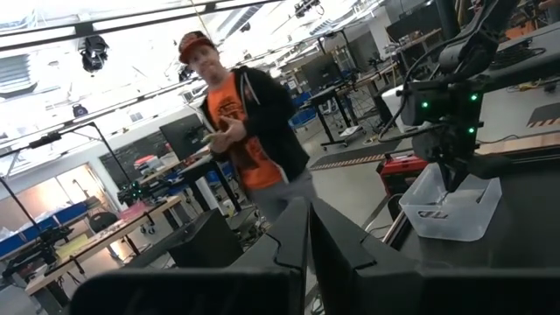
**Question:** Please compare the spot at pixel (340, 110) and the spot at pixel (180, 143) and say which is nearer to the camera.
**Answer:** the spot at pixel (180, 143)

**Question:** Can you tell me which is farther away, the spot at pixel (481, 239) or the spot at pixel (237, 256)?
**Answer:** the spot at pixel (237, 256)

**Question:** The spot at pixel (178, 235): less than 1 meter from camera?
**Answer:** no

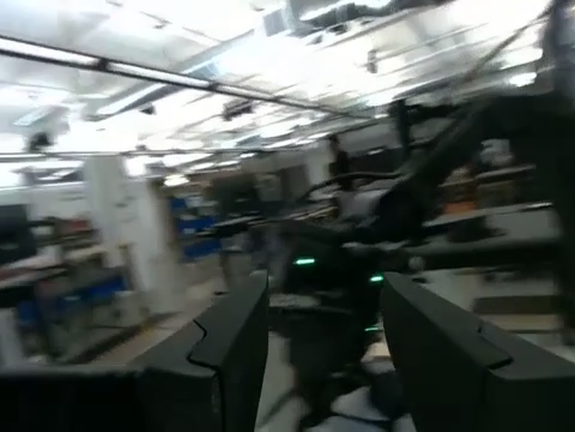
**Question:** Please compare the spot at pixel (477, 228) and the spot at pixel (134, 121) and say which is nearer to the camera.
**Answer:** the spot at pixel (477, 228)

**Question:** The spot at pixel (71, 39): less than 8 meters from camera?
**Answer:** yes

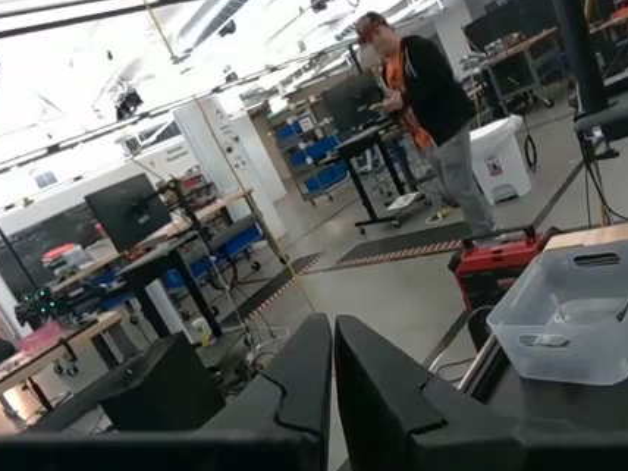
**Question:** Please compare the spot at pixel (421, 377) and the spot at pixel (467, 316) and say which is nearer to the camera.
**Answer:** the spot at pixel (421, 377)

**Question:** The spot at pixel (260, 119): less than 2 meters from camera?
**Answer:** no

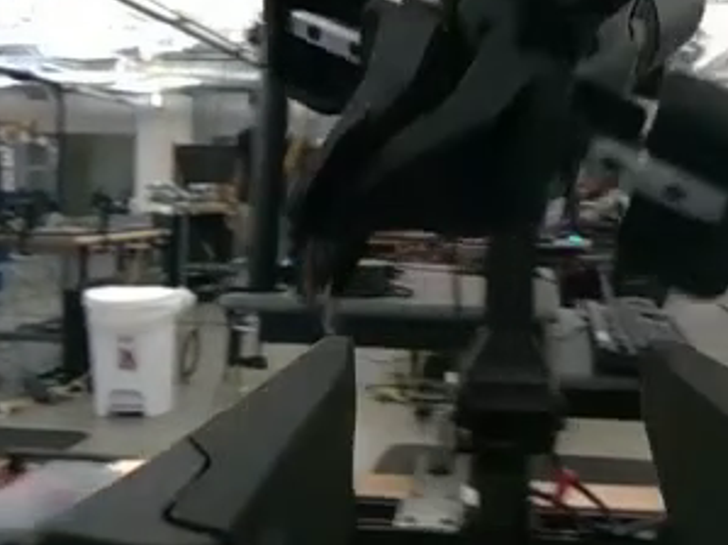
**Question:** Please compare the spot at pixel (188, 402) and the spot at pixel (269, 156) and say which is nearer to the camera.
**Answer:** the spot at pixel (269, 156)

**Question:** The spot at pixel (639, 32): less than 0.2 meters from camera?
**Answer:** no

